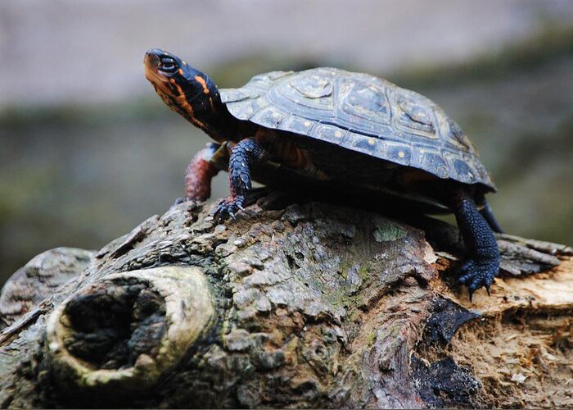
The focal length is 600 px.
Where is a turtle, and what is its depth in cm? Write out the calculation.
Pixel: (333, 144)
Edges: (146, 78), (495, 191)
Apparent size = sqrt((495 - 146)^2 + (191 - 78)^2) = 367 px
True size ≈ 13.4 cm
Depth = focal length * true size / apparent size = 600 * 13.4 / 367 = 21.9 cm
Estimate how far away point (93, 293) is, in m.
0.16
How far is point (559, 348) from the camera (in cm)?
21.5
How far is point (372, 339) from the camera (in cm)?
18.1
